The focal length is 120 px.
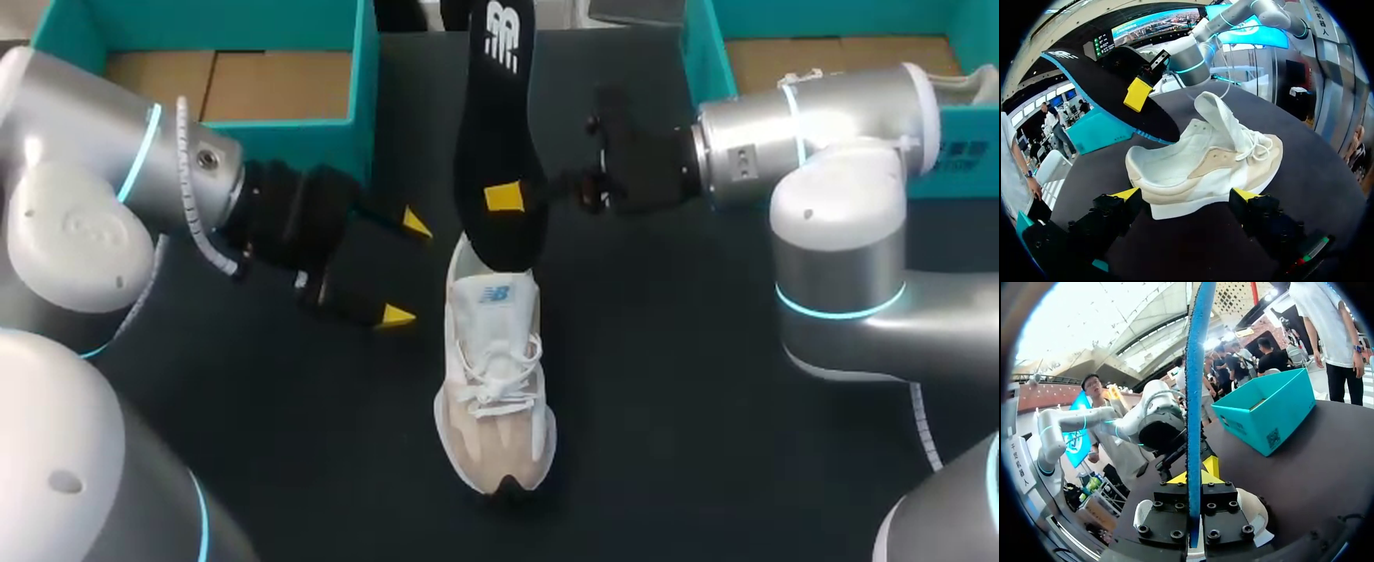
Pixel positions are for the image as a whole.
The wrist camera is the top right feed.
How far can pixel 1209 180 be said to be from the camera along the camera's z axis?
0.460 feet

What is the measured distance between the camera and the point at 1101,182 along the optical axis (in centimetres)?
27.2

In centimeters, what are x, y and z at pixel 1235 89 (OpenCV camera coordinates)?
(31.1, -33.7, 69.4)

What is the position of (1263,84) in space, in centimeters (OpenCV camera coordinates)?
(121.8, -92.3, 152.7)

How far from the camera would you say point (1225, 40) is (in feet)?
3.619

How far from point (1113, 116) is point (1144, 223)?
189mm

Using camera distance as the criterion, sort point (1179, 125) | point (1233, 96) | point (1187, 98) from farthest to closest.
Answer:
1. point (1187, 98)
2. point (1233, 96)
3. point (1179, 125)

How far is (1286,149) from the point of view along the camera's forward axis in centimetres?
24.1

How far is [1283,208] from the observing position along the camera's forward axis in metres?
0.141

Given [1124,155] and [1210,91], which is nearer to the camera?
[1124,155]

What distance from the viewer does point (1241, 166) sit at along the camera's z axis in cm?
15.5

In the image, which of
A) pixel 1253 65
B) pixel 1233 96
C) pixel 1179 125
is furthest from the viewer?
pixel 1253 65

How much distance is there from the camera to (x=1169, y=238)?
0.151 m

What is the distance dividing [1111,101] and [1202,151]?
0.151 m

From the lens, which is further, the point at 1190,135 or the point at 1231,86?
the point at 1231,86

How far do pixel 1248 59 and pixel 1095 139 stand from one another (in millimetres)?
4183

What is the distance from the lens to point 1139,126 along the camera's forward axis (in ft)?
0.359

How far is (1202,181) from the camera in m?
0.138

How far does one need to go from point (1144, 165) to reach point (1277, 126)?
1.311ft

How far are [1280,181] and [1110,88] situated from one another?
1.017 feet

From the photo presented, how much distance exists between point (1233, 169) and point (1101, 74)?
0.665ft

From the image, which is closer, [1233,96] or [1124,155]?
[1124,155]

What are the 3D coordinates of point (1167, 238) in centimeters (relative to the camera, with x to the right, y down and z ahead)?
(-2.9, 15.2, 15.2)
